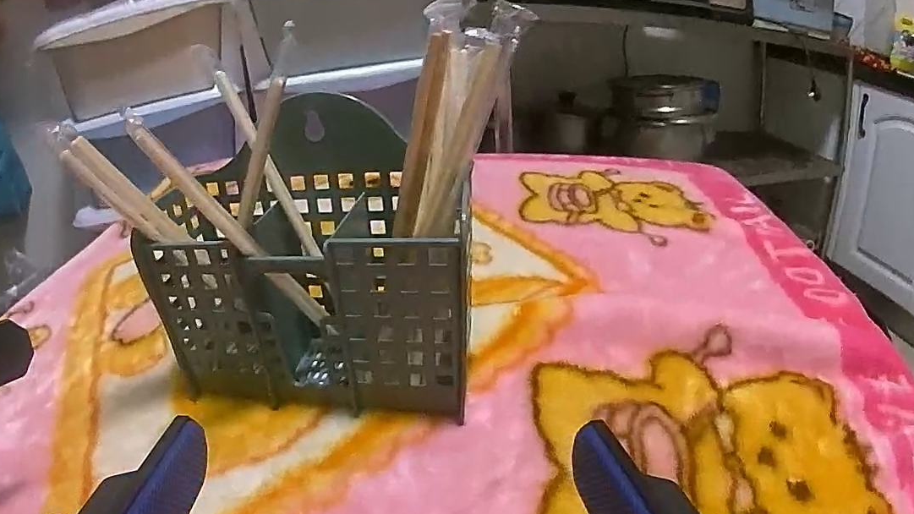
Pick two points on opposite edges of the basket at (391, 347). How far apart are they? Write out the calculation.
Physical size ~ 17.4 cm
Edges: (291, 401), (316, 93)
Size in pixels = sqrt((316 - 291)**2 + (401 - 93)**2) = 309 px
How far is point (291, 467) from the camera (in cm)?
25.2
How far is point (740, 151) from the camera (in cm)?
115.1
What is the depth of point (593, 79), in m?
1.20
